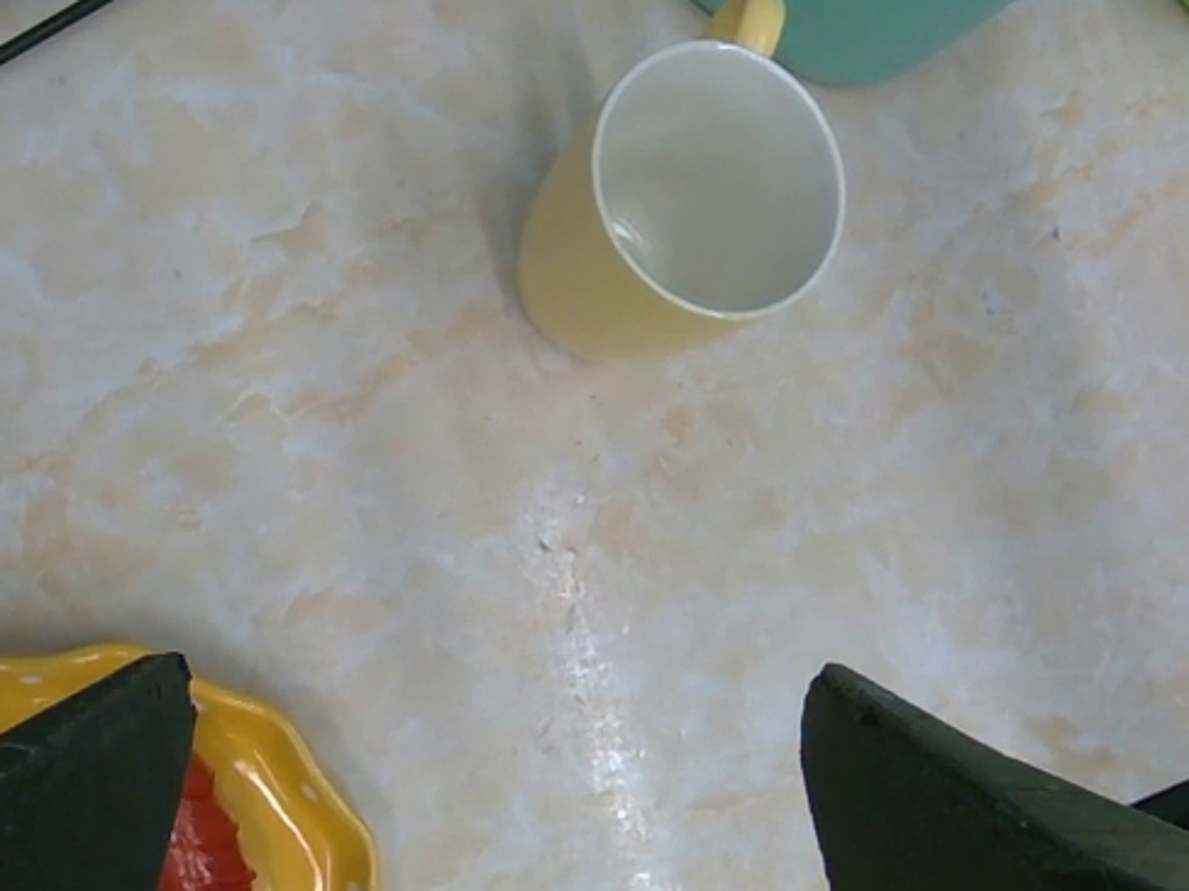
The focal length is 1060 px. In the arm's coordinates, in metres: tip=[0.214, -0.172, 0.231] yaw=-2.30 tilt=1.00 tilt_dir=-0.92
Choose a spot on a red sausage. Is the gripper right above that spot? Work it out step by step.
Red sausage: pixel (206, 877)
Going straight down, the gripper lands at: (301, 672)
Error right in the image ≈ -0.031 m
Error up in the image ≈ -0.060 m
Image right, in the arm's axes = (cos(yaw), sin(yaw)) = (cos(-2.30), sin(-2.30)) = (-0.666, -0.746)
Image up, in the arm's axes = (-sin(yaw), cos(yaw)) = (0.746, -0.666)
Move = error right * image right + error up * image up = -0.031 * (-0.666, -0.746) + (-0.060) * (0.746, -0.666) = (-0.024, 0.063) m
Target = tip + move = (0.214, -0.172) + (-0.024, 0.063) = (0.190, -0.109) m
Length of the move = sqrt((-0.024)^2 + 0.063^2) = 0.067 m
Lined up (within 0.02 m)? 0.067 >= 0.02, so no
